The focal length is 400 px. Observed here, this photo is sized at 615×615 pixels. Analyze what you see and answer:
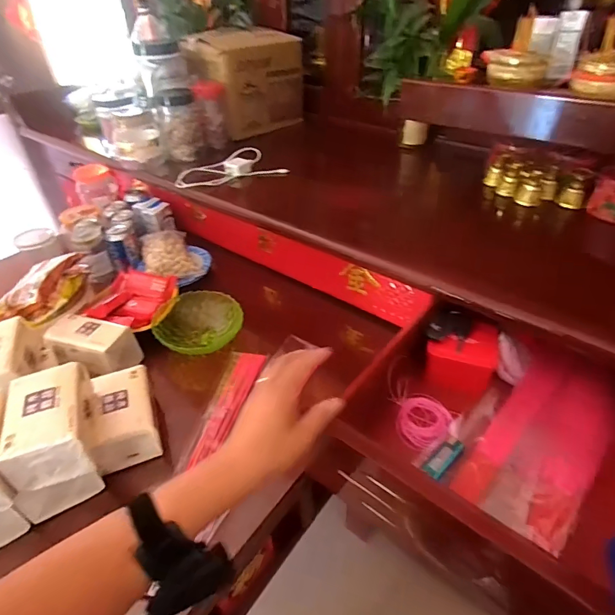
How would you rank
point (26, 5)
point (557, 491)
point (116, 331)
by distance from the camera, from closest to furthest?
point (557, 491) → point (116, 331) → point (26, 5)

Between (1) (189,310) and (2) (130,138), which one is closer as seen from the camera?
(1) (189,310)

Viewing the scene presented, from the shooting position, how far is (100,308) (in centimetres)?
76.9

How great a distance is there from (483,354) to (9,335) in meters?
0.70

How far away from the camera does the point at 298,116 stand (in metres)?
1.18

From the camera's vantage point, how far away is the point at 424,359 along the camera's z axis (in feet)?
2.03

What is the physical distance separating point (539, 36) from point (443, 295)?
52.8 centimetres

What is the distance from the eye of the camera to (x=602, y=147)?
1.11 metres

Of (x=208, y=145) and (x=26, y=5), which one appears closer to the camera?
(x=208, y=145)

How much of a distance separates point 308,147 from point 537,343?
3.103 feet

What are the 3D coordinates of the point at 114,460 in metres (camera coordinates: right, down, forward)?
(-0.269, 0.215, 0.565)

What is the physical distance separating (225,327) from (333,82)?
0.81 meters

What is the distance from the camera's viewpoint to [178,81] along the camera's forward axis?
3.299 feet

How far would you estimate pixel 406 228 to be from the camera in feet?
3.84

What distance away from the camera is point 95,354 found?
66.9cm

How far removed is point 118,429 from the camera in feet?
1.82

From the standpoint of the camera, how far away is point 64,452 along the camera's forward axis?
0.47 metres

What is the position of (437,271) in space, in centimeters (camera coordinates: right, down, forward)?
(37.3, -10.2, 116.2)

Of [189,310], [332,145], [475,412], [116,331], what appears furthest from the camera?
[332,145]

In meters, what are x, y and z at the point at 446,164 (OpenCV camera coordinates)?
(0.357, -0.369, 1.041)

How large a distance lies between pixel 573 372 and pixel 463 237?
1.915 feet

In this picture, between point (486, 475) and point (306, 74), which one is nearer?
point (486, 475)

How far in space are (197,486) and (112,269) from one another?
777 mm
